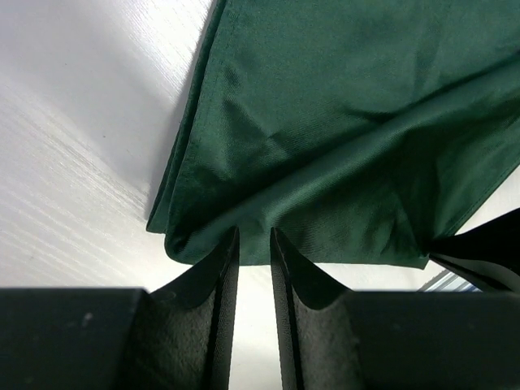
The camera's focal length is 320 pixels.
Q: Test item: indicate whether the cloth seen at (353, 125) is located left or right of the gripper.
A: Right
Q: Estimate the distance from the camera to the cloth seen at (353, 125).
A: 17.7 centimetres
